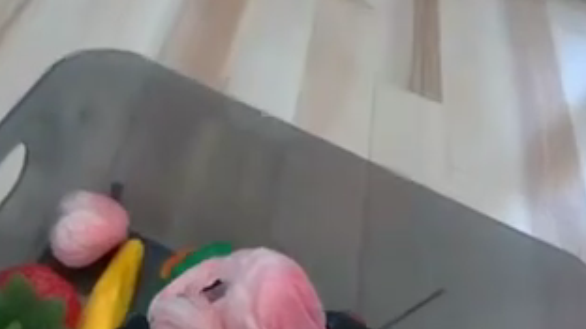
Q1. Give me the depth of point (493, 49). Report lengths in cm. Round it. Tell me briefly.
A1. About 48 cm.

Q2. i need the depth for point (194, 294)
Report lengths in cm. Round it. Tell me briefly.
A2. 10 cm.

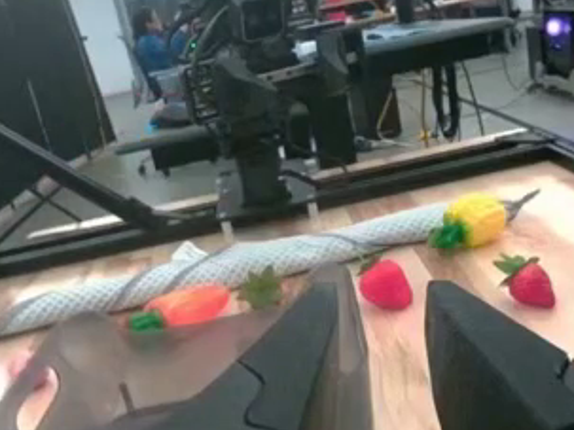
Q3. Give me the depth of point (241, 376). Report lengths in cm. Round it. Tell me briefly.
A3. About 7 cm.

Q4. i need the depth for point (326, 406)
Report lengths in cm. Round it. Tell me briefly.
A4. 8 cm.

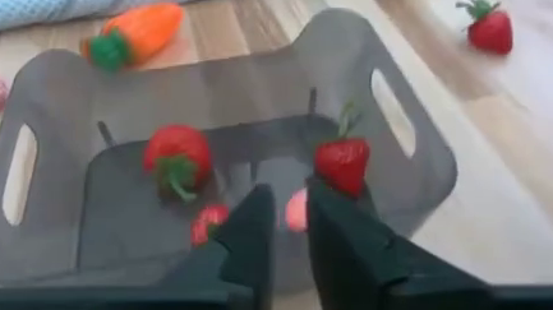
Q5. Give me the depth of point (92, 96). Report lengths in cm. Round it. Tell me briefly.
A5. About 26 cm.

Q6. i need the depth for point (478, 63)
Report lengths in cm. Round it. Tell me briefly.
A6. 33 cm.

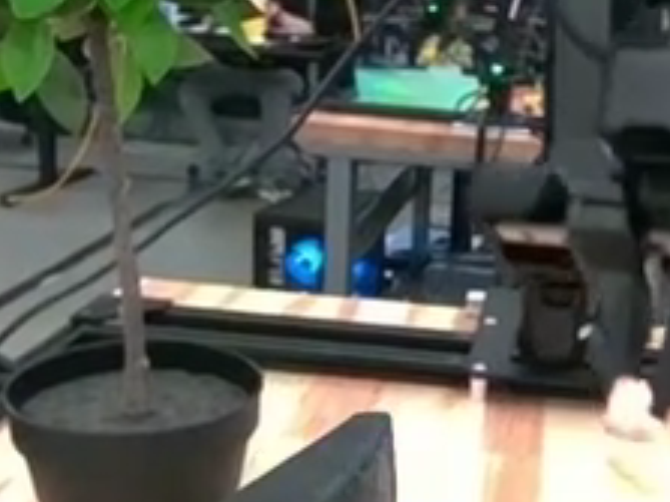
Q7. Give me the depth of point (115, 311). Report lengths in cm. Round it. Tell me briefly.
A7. About 88 cm.

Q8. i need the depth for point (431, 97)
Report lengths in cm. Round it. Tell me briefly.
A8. 252 cm.

